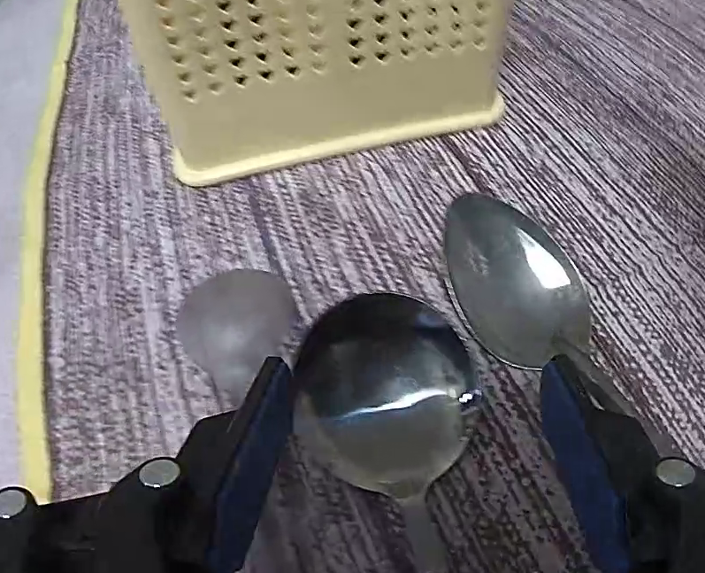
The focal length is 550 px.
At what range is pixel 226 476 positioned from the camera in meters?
0.084

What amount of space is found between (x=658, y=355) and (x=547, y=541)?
6.3 centimetres

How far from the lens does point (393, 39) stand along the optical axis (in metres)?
0.167

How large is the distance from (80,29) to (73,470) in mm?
283

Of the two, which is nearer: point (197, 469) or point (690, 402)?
point (197, 469)

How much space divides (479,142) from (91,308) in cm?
15.3

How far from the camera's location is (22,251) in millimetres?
185

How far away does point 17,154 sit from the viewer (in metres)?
0.223

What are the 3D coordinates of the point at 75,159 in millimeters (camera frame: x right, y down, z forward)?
(-124, -52, 214)

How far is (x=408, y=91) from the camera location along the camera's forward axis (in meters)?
0.186

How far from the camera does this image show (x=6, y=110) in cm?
24.9

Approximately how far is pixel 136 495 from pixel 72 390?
3.59 inches

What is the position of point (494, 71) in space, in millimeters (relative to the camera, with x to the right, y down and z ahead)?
(52, -80, 186)

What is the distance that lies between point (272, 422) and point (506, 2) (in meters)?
0.153

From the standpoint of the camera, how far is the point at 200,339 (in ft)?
0.517

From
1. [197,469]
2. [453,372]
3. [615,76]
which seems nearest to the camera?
[197,469]

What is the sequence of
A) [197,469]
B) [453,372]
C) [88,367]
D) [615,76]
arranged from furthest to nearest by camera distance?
1. [615,76]
2. [88,367]
3. [453,372]
4. [197,469]

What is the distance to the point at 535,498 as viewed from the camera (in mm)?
122

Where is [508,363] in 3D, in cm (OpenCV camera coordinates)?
(4.2, 2.2, 14.4)

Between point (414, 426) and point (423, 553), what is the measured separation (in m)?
0.033

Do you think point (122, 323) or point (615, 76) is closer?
point (122, 323)

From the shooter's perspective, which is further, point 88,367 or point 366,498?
point 88,367

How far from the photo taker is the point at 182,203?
192mm
